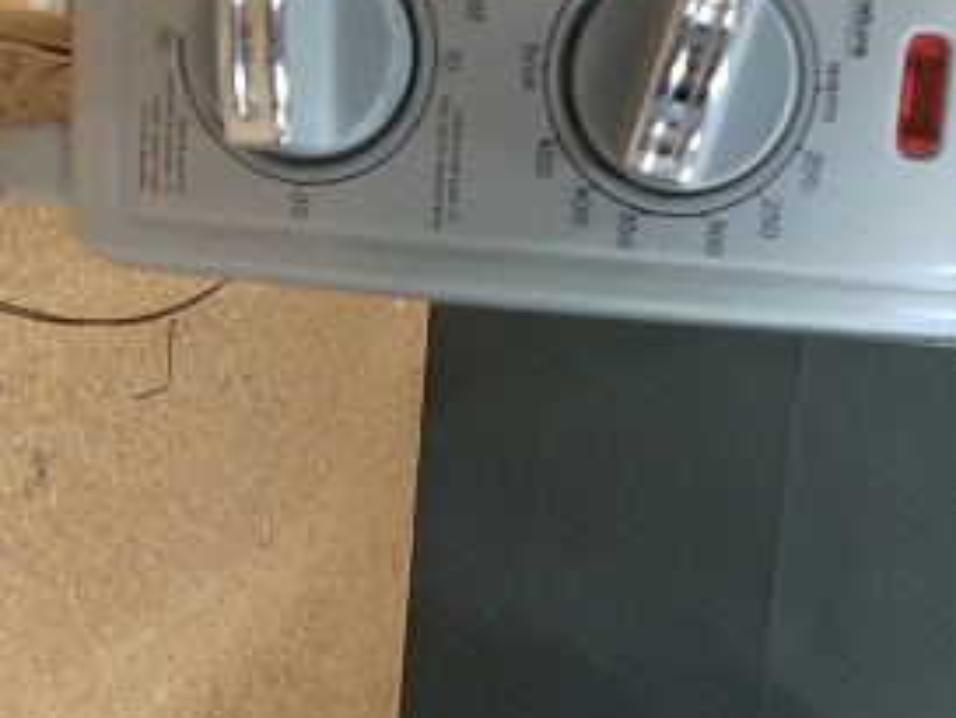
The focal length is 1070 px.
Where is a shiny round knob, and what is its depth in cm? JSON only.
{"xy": [688, 57], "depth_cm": 15.0}
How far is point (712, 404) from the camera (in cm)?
53.0
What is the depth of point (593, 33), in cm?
16.6
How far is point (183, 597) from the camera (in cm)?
37.1
